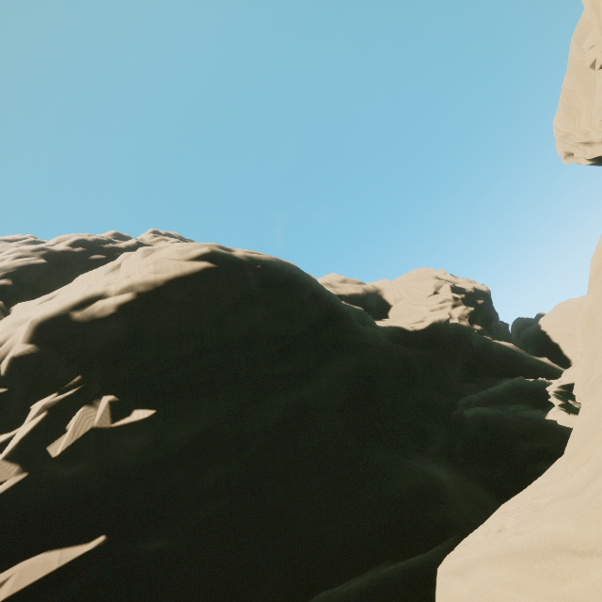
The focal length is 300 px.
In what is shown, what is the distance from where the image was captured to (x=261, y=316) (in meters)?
30.1

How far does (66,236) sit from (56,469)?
4310 centimetres

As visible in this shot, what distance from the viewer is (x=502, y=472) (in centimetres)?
2464

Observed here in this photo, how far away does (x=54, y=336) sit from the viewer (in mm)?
21109

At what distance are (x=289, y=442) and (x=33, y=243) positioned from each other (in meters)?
66.2

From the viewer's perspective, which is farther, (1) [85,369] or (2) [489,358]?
(2) [489,358]

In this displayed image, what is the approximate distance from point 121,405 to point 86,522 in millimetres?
5955

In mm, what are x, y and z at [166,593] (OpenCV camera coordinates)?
(-6986, 15222, 15688)

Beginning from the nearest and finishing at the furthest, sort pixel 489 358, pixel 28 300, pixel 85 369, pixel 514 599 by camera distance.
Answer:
pixel 514 599
pixel 85 369
pixel 28 300
pixel 489 358

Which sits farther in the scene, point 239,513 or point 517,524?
point 239,513

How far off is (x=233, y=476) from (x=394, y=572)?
1243 centimetres

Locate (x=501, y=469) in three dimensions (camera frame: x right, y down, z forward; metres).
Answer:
(16.44, 13.82, 24.64)

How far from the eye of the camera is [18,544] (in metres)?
14.9

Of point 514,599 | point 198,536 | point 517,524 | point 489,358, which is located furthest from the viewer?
point 489,358

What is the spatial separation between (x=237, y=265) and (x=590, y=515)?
2941cm

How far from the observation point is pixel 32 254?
133ft

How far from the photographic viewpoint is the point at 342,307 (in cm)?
3578

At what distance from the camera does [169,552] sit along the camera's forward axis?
16969mm

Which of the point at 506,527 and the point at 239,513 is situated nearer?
the point at 506,527

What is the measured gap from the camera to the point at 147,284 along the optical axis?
77.3 feet

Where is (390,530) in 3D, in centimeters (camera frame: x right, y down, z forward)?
(542, 1387, 1816)

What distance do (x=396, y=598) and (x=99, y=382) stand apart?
23.2 m

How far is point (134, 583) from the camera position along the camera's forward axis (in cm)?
1544
